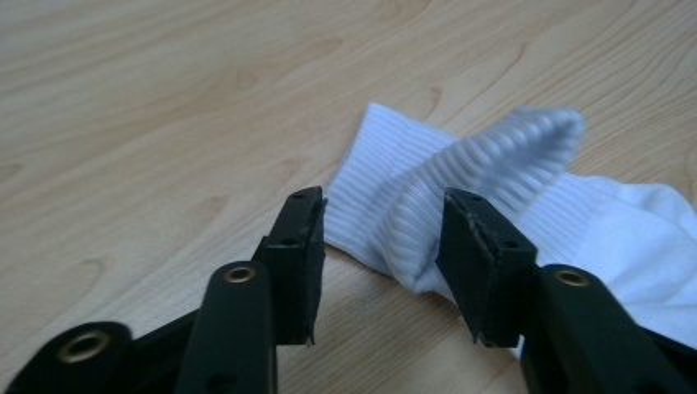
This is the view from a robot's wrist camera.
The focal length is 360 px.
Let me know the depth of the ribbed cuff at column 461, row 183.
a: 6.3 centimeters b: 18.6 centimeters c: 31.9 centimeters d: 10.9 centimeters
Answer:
d
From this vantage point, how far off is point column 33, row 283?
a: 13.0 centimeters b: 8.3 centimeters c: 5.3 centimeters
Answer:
a
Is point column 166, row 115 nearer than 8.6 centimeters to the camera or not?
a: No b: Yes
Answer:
a
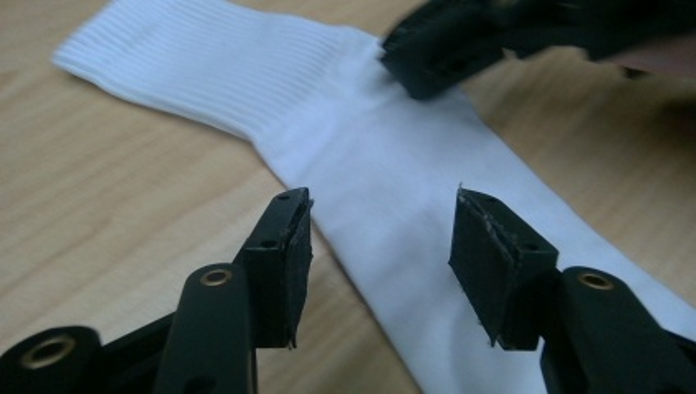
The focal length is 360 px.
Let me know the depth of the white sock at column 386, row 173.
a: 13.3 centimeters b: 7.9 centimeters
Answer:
a
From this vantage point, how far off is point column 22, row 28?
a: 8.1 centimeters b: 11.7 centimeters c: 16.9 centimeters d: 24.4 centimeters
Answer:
c
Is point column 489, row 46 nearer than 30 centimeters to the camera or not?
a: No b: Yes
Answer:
b
